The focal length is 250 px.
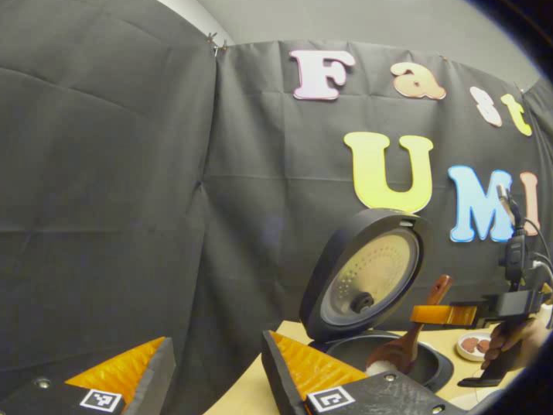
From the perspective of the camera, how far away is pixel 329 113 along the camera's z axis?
0.927 metres

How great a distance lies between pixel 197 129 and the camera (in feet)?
2.973

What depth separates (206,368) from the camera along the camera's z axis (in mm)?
910

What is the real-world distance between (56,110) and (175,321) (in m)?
0.844

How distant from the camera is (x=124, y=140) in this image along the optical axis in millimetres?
583

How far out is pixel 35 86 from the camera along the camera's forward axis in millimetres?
293

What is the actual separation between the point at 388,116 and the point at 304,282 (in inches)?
31.97

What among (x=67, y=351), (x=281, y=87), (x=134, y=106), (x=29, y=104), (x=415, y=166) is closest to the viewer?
(x=29, y=104)

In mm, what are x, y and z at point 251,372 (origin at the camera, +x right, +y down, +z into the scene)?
(-33, 483, 509)

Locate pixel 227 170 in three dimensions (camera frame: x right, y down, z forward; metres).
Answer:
(-0.184, -0.162, 0.929)

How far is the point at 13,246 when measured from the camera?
0.280m

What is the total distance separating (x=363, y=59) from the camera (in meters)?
0.948

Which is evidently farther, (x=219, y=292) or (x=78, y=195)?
(x=219, y=292)

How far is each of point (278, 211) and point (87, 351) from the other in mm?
806

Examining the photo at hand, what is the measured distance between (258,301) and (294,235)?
1.039 ft

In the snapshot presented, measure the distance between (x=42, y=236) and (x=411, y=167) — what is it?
1.158m

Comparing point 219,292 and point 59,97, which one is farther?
point 219,292

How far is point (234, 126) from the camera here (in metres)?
0.965

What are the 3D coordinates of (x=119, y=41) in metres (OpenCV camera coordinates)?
(-0.459, -0.644, 0.511)

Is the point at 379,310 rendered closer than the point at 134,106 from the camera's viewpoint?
Yes

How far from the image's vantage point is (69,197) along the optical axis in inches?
16.79

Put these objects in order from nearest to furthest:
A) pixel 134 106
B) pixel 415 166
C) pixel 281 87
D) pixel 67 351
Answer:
pixel 67 351, pixel 134 106, pixel 415 166, pixel 281 87

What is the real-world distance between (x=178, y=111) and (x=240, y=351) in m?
1.153
